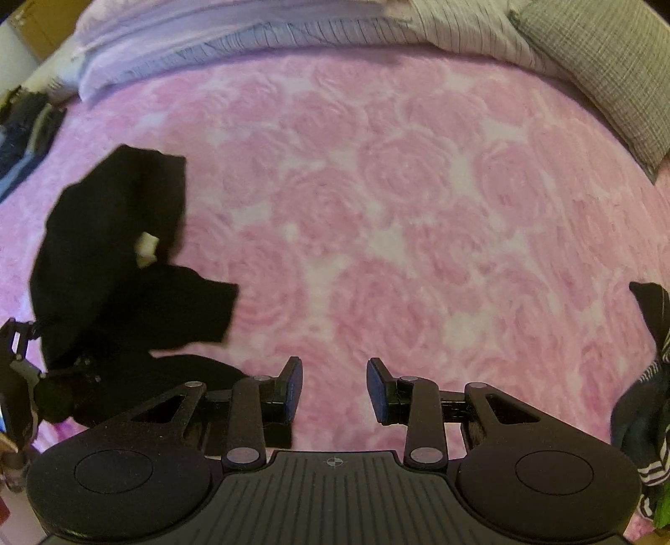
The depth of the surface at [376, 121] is 40 centimetres.
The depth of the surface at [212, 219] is 37 centimetres.
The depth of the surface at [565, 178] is 35 centimetres.
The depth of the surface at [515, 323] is 30 centimetres.
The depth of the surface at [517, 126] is 38 centimetres.
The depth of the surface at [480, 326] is 30 centimetres.
